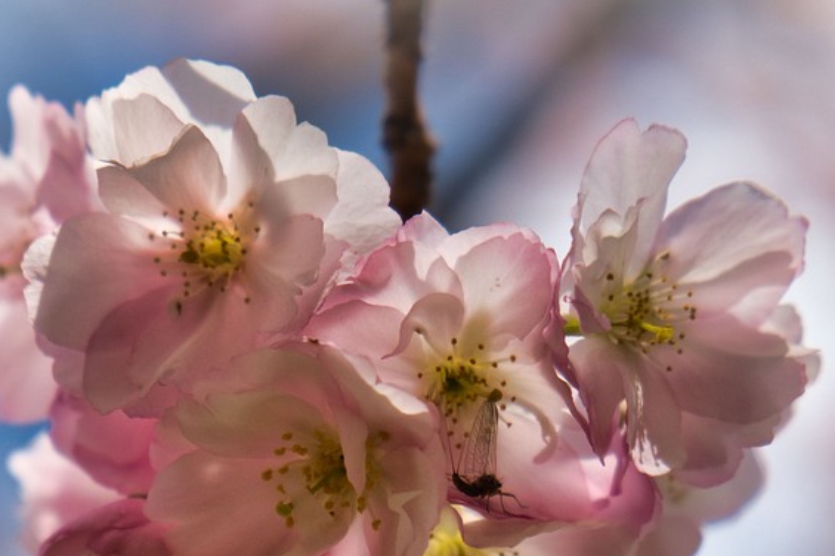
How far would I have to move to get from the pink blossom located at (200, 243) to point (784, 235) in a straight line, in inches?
~2.4 inches
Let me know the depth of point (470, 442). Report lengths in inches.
~5.7 inches
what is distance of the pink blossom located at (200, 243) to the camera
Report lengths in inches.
~6.0 inches
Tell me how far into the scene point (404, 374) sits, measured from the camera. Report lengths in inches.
~5.6 inches
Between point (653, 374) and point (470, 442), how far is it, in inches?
~0.8 inches
